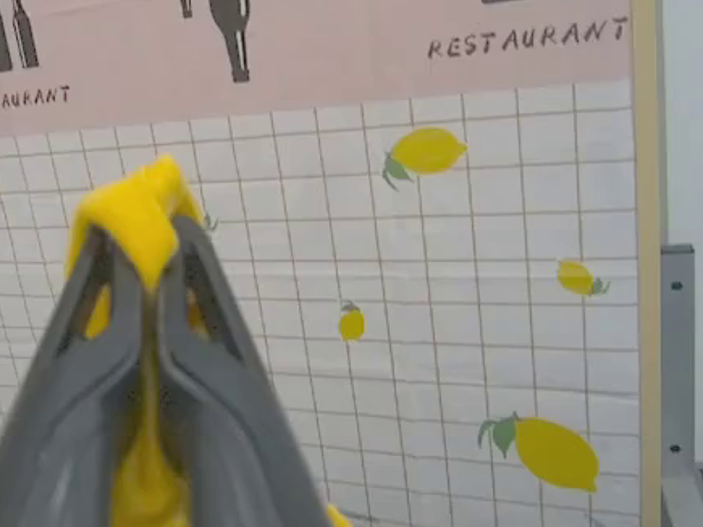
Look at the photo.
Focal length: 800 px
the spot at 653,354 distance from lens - 35.9 in
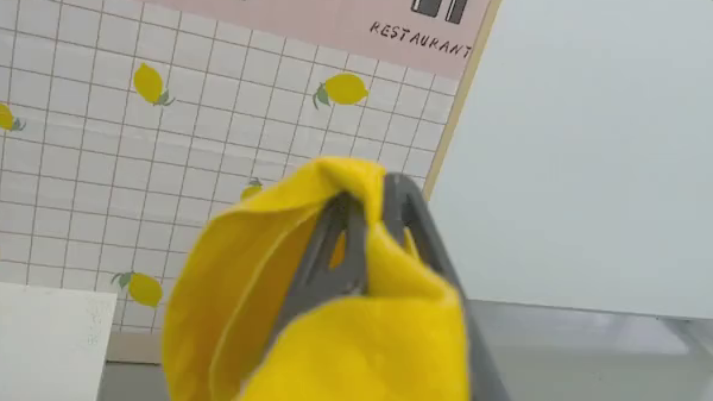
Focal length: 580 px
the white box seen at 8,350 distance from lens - 30.7 in
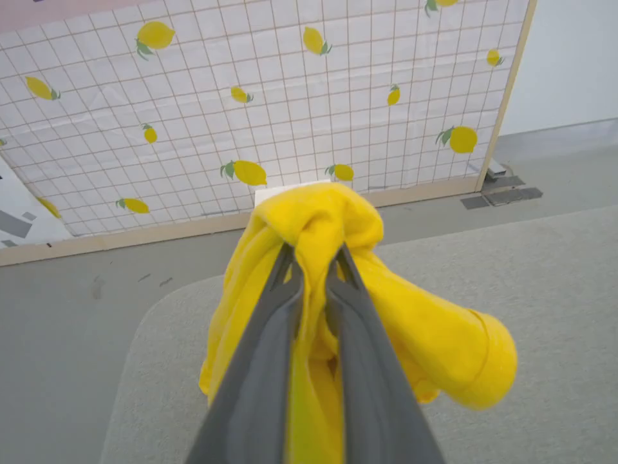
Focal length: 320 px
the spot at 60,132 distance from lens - 26.8 in
